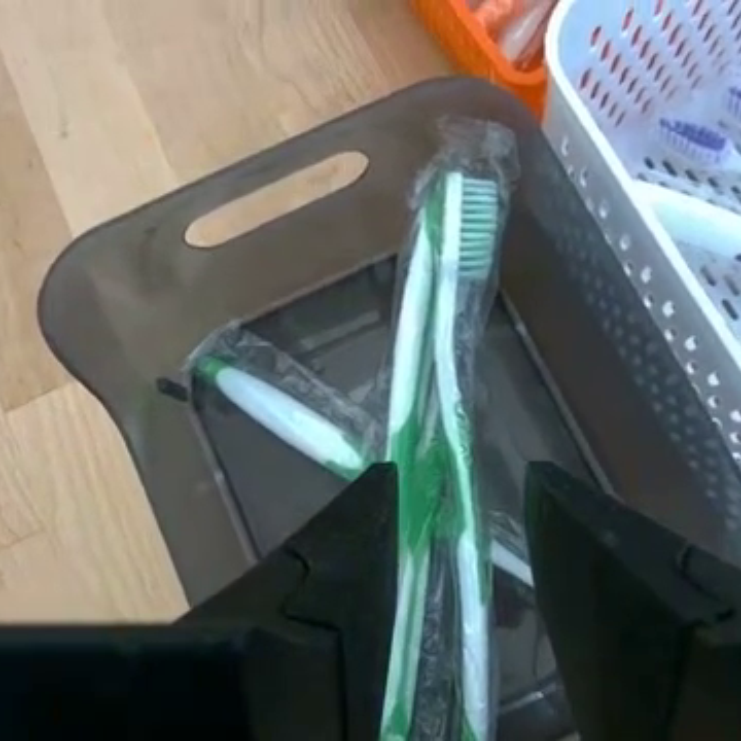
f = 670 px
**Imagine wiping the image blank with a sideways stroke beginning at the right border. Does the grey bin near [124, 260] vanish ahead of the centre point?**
No

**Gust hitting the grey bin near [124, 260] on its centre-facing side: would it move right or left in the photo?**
Left

